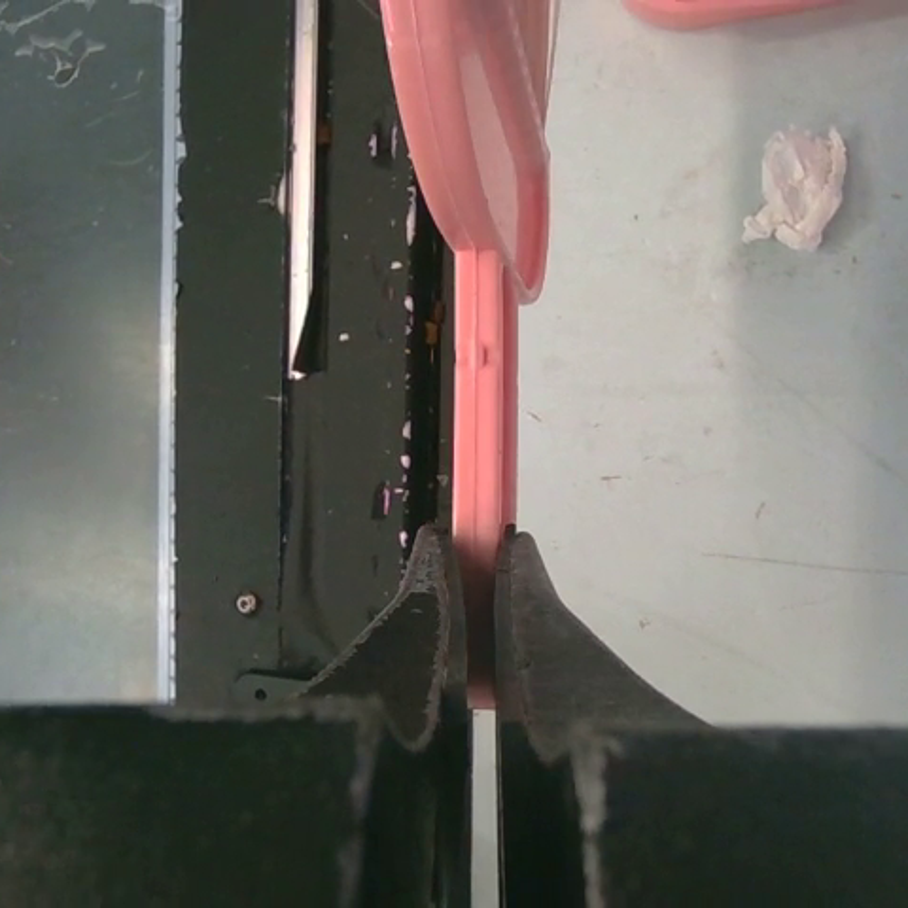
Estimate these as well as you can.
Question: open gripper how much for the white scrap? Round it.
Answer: Approximately 3 centimeters.

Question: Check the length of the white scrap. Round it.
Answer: About 4 centimeters, I think.

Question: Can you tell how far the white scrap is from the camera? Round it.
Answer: The camera is 29 centimeters from the white scrap.

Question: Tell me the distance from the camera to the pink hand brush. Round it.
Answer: Around 14 centimeters.

